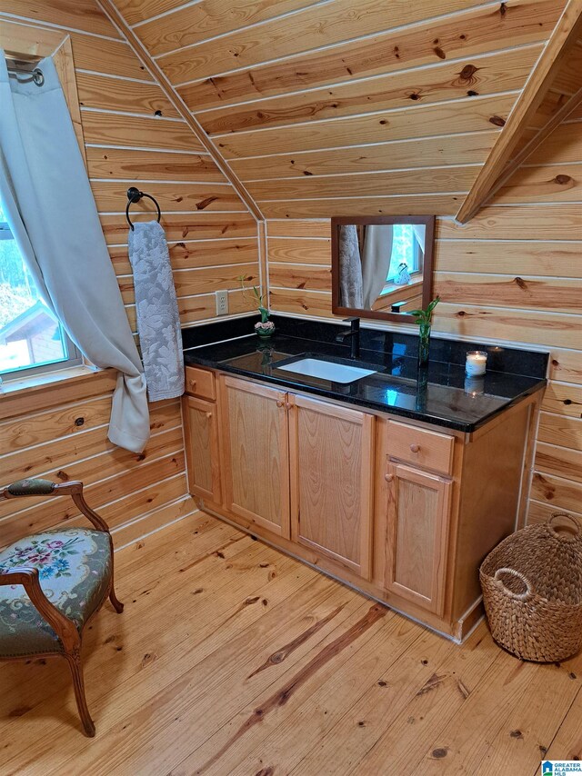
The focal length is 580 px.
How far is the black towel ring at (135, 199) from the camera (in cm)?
238.3
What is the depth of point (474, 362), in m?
2.189
